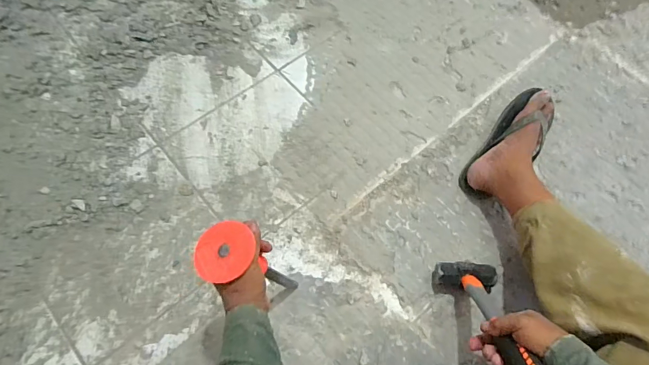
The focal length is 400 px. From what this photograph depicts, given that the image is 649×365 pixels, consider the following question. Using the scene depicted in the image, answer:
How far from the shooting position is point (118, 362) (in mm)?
667

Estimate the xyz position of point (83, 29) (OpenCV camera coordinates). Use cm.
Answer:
(-55.9, -35.7, 101.5)

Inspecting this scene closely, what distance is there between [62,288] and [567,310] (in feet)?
2.647

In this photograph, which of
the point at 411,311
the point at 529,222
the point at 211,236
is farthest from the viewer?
the point at 411,311

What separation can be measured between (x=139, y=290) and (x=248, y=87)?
0.470m

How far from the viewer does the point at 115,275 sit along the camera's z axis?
73.8 cm

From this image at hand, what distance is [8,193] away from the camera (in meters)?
0.820

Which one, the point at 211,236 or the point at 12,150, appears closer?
the point at 211,236

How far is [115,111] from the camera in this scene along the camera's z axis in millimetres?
899

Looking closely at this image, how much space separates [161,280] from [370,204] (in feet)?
1.310

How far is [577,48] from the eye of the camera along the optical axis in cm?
91.5

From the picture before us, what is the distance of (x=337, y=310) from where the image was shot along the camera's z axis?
0.687 meters

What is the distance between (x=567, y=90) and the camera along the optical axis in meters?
0.863

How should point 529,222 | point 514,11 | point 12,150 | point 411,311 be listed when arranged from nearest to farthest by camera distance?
point 529,222 → point 411,311 → point 12,150 → point 514,11

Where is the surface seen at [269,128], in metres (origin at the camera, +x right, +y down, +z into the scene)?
(-0.113, -0.114, 0.869)

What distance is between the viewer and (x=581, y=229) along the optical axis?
544 mm

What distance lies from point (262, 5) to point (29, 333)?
0.824 metres

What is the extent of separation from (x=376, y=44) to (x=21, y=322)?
869mm

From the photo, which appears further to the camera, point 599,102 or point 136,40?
point 136,40

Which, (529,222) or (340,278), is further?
(340,278)

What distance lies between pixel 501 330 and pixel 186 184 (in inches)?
24.57

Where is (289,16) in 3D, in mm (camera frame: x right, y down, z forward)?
(-81, -406, 1006)

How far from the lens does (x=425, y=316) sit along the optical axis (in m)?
0.675
